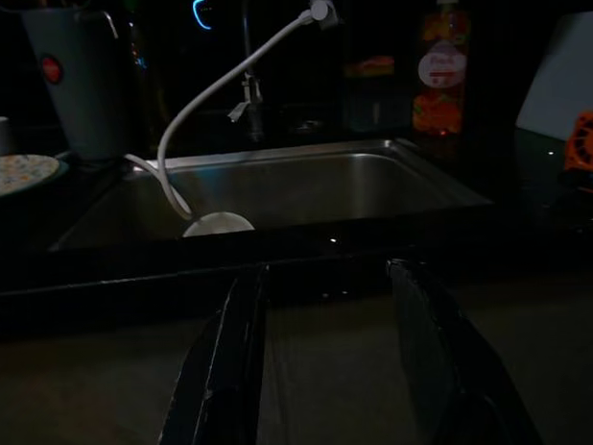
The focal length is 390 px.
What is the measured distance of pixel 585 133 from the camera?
0.406m

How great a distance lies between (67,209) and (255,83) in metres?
0.374

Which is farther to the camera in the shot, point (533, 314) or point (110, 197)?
point (110, 197)

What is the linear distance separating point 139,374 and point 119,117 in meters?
0.474

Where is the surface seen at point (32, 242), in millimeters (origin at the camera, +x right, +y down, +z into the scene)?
(-287, 22, 426)

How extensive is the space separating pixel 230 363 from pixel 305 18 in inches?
24.43

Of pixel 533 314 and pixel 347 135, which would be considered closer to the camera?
pixel 533 314

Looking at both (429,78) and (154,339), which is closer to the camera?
(154,339)

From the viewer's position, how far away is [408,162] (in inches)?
25.74

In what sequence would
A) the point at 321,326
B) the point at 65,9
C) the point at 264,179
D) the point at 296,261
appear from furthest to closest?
the point at 264,179
the point at 65,9
the point at 321,326
the point at 296,261

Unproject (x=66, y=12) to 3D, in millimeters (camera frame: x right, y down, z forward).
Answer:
(-342, -313, 582)

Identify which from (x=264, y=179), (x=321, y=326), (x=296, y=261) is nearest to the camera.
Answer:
(x=296, y=261)

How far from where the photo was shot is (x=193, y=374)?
69mm

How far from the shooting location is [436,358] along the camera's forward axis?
76 mm

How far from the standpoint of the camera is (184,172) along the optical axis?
28.42 inches

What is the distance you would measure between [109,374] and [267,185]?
444mm

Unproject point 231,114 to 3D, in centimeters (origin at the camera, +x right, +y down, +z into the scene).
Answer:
(-12.0, -19.9, 72.1)

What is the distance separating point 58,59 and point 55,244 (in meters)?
0.333

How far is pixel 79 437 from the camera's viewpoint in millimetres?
421

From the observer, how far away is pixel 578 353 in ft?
1.500

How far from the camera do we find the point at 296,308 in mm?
382

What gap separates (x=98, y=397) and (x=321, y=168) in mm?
513

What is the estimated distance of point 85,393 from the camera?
399 millimetres
